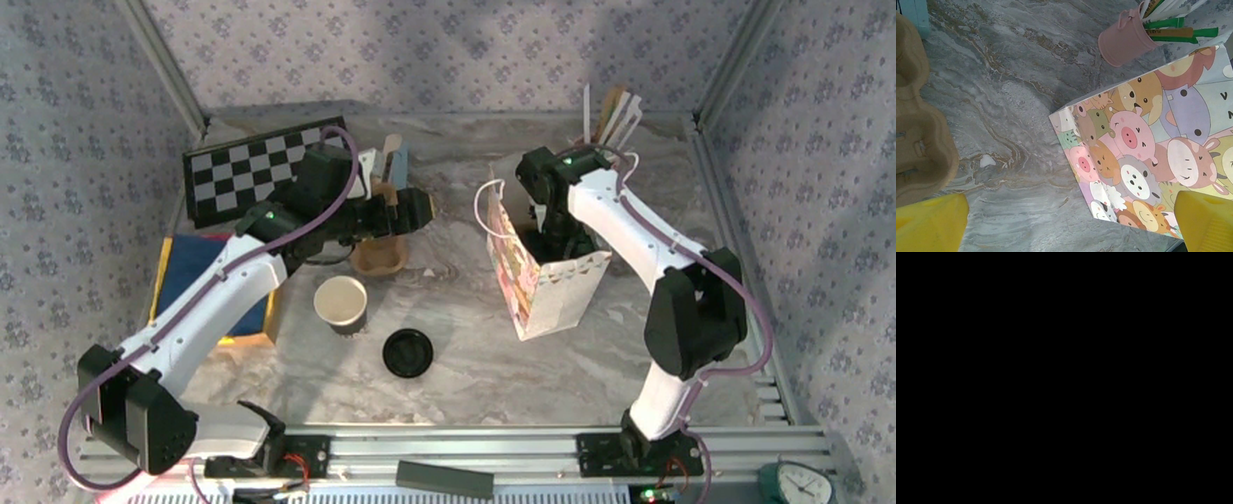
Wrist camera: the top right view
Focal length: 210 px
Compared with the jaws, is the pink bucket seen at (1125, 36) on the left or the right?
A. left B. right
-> B. right
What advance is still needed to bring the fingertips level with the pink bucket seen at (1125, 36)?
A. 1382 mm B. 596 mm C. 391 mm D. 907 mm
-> C. 391 mm
